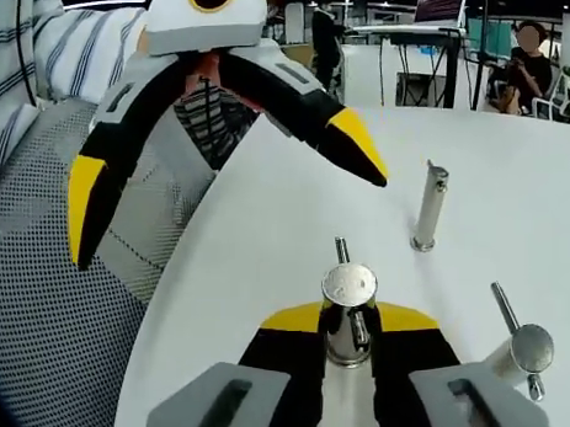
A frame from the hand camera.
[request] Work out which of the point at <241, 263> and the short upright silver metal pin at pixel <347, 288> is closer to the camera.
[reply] the short upright silver metal pin at pixel <347, 288>
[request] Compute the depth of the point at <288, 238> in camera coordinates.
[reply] about 20.1 cm
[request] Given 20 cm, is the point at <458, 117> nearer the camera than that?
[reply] no
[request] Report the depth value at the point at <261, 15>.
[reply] about 12.7 cm
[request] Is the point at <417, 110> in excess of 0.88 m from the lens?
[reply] no
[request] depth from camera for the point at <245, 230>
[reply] about 21.5 cm
